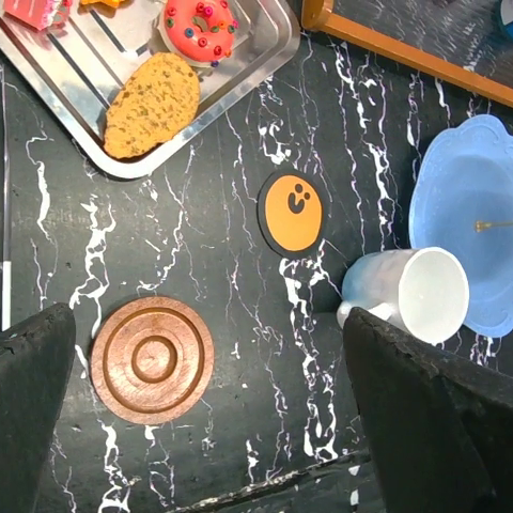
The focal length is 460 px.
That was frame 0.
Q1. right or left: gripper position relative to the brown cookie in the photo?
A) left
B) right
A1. B) right

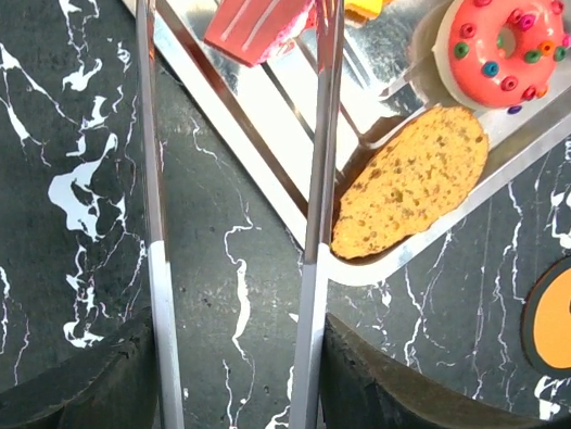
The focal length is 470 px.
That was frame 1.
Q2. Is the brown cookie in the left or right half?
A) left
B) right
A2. B) right

